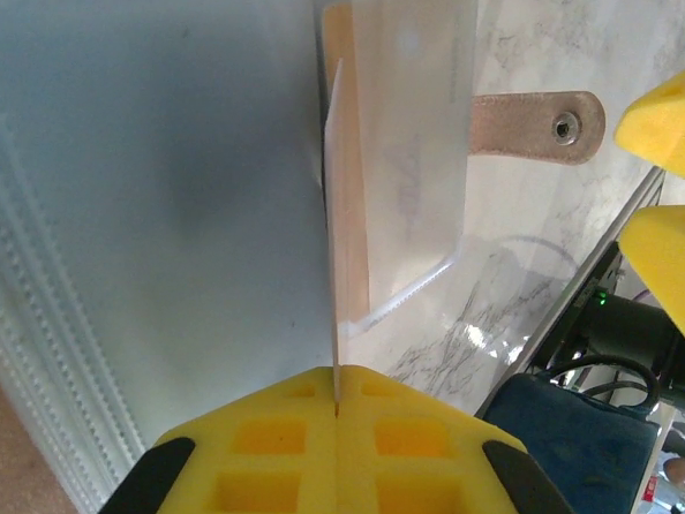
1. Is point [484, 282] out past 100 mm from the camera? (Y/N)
Y.
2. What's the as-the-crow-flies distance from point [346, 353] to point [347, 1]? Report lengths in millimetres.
101 mm.
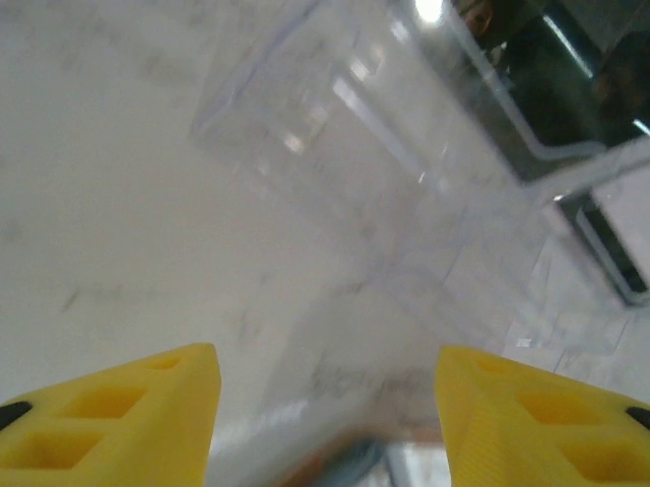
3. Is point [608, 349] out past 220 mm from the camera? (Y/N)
Y.
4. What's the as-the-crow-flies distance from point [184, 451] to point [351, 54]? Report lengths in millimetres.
148 mm.
